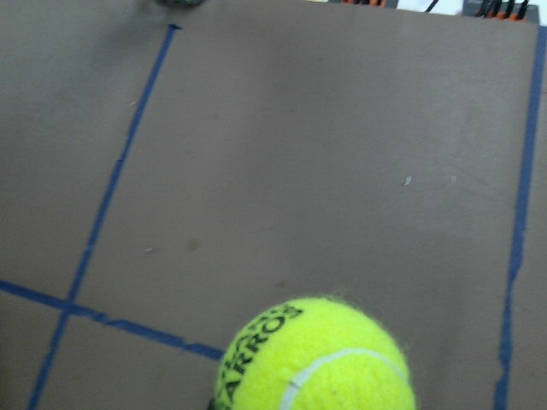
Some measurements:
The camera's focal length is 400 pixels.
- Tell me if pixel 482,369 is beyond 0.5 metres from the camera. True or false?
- False.
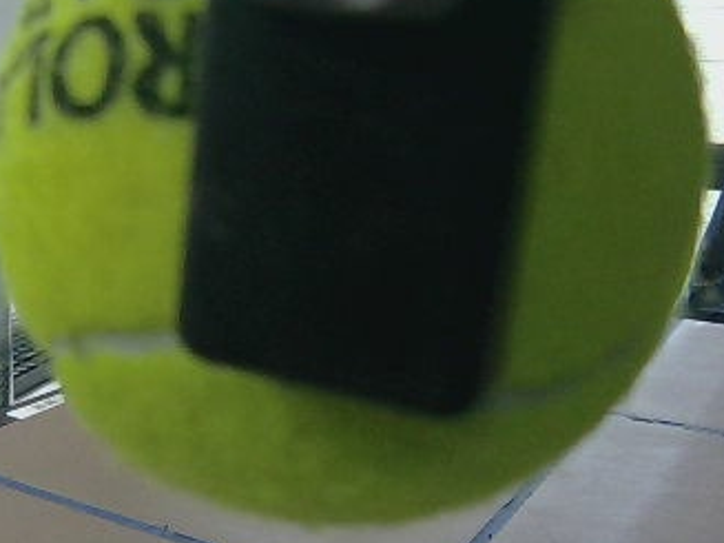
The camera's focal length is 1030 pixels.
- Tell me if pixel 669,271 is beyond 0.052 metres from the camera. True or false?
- True.
